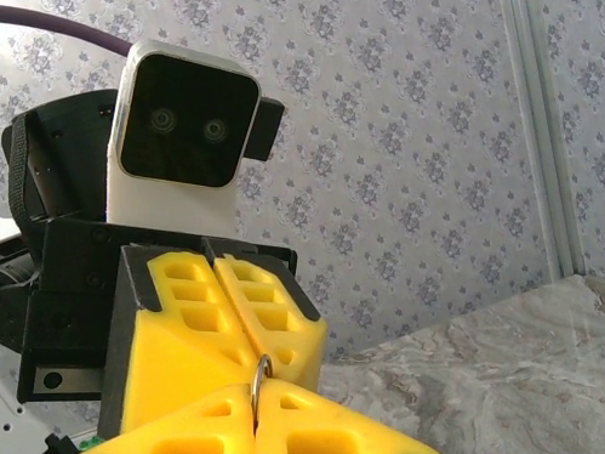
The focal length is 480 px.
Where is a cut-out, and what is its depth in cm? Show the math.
Pixel: (310, 448)
Edges: (287, 447), (356, 448)
Span in the image = √((356 - 287)² + (448 - 447)²) = 69 px
Actual span ≈ 1.0 cm
Distance from the camera = focal length × actual span / span in the image = 480 × 1.0 / 69 = 7.0 cm
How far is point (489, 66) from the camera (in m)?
0.738
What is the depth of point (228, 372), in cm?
10.1
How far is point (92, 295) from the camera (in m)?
0.159
